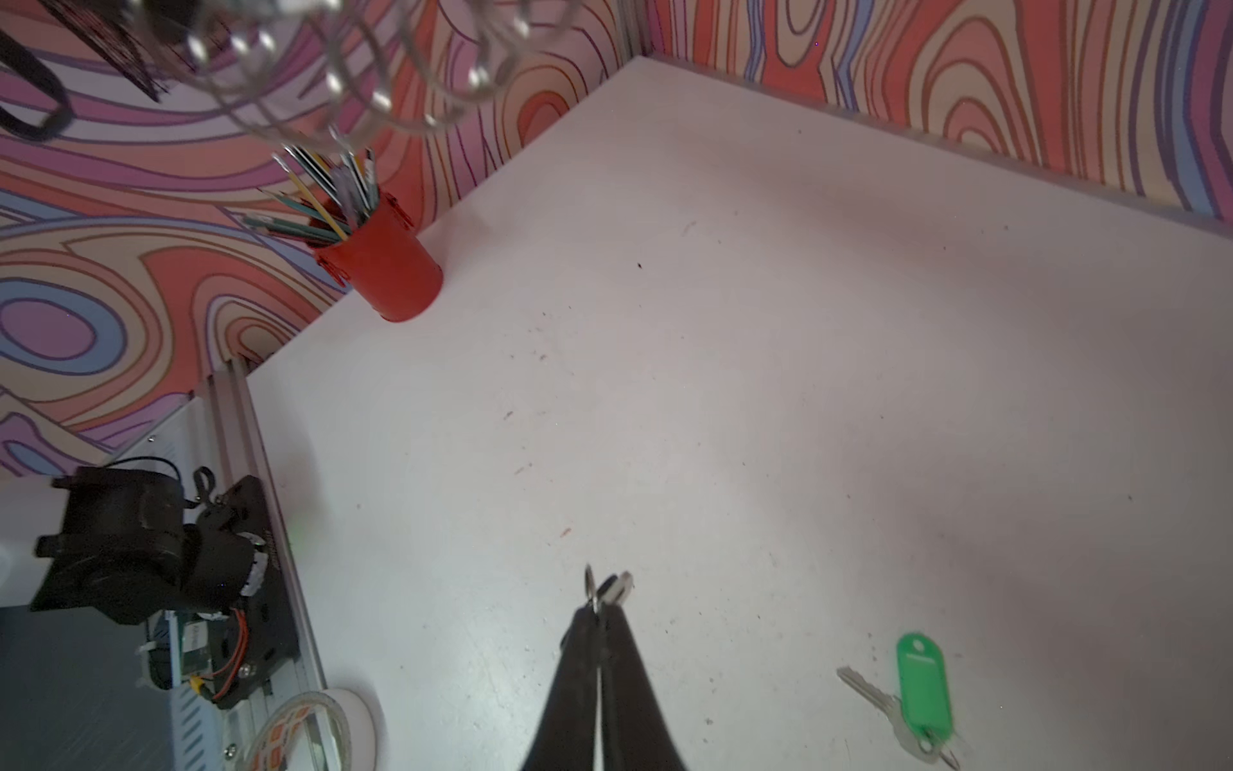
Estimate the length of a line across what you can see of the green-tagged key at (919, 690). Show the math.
True span ≈ 2.6 cm
Edges: (900, 693), (947, 686)
Apparent span = sqrt((947 - 900)^2 + (693 - 686)^2) = 48 px
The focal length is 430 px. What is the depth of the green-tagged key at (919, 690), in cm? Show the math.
Distance from the camera = focal length * true span / apparent span = 430 * 2.6 / 48 = 23.3 cm
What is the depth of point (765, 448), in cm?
33.7
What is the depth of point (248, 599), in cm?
38.1
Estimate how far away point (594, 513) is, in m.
0.349
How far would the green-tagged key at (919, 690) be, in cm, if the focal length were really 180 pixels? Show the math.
Distance from the camera = focal length * true span / apparent span = 180 * 2.6 / 48 = 9.8 cm
